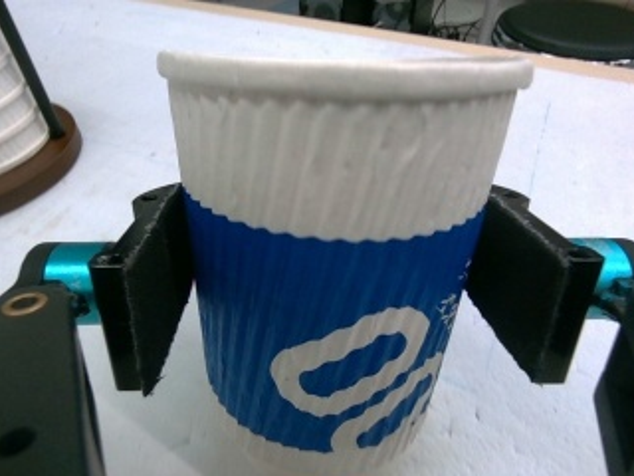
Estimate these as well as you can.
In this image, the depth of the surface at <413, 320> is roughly 79 mm.
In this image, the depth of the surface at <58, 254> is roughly 78 mm.
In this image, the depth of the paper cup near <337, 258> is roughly 69 mm.
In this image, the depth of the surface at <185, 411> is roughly 131 mm.
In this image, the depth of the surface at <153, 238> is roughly 78 mm.
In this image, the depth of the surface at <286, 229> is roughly 67 mm.
